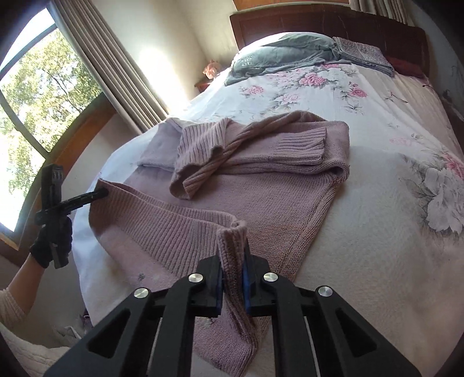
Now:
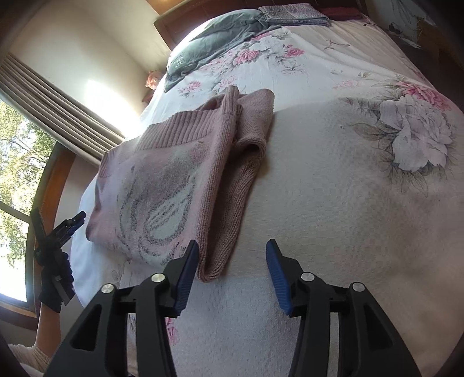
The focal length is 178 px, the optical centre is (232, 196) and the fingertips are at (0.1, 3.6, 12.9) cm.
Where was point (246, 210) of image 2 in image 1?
[325, 222]
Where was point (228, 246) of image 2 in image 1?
[306, 248]
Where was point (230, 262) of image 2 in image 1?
[304, 262]
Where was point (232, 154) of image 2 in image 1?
[320, 170]
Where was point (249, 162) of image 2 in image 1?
[333, 182]
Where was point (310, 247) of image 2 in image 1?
[370, 263]
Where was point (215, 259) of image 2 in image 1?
[291, 257]
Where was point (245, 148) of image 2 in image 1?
[330, 168]
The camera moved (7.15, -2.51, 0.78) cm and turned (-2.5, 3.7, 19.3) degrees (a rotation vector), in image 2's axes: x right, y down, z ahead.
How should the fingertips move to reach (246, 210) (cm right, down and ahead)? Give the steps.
Match in image 1: (325, 222)
Lens distortion: too large to triangulate
Depth by eye ≈ 15.5 cm
Right of the camera = (x − centre x) × depth / focal length = (246 − 232) × 15.5 / 178 = 1.2 cm
Down from the camera = (y − centre y) × depth / focal length = (210 − 196) × 15.5 / 178 = 1.2 cm
From the fingertips = (right, down, depth) − fingertips = (1.2, 1.2, 15.5) − (0.1, 3.6, 12.9) = (1.1, -2.4, 2.6) cm
Between the fingers? no
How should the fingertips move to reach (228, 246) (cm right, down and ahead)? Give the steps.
Match in image 1: (306, 248)
Lens distortion: too large to triangulate
Depth by eye ≈ 14.1 cm
Right of the camera = (x − centre x) × depth / focal length = (228 − 232) × 14.1 / 178 = -0.3 cm
Down from the camera = (y − centre y) × depth / focal length = (246 − 196) × 14.1 / 178 = 4.0 cm
From the fingertips = (right, down, depth) − fingertips = (-0.3, 4.0, 14.1) − (0.1, 3.6, 12.9) = (-0.4, 0.4, 1.2) cm
Between the fingers? maybe
